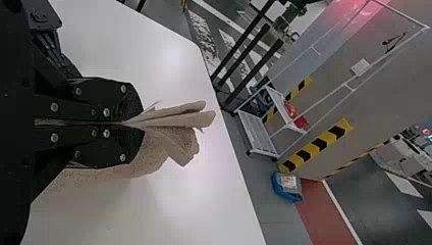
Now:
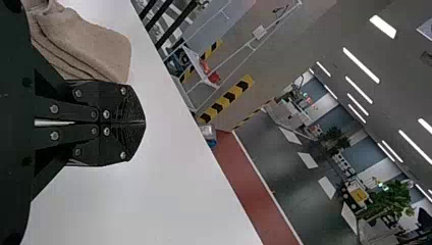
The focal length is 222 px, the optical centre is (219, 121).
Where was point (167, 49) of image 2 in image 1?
[251, 88]
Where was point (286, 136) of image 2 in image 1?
[397, 184]
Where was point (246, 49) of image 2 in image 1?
[342, 90]
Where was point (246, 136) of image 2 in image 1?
[340, 186]
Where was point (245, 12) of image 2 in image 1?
[340, 46]
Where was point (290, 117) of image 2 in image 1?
[403, 160]
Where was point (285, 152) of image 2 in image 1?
[398, 209]
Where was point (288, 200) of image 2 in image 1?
out of view
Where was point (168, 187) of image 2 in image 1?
out of view
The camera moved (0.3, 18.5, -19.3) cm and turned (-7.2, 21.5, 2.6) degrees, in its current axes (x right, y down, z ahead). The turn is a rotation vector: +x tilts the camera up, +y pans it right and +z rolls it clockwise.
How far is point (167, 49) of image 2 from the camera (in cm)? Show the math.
Match in image 1: (251, 88)
Lens distortion: small
Corrected for the turn = (251, 88) rotated by (7.2, -21.5, -2.6) degrees = (164, 58)
Disparity in y = 58 − 49 = 9 px, too small to triangulate
Depth ≈ 307.3 cm
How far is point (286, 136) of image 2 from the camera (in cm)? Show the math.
Match in image 1: (397, 184)
Lens distortion: small
Corrected for the turn = (397, 184) rotated by (7.2, -21.5, -2.6) degrees = (287, 141)
Disparity in y = 141 − 136 = 5 px, too small to triangulate
Depth ≈ 701.4 cm
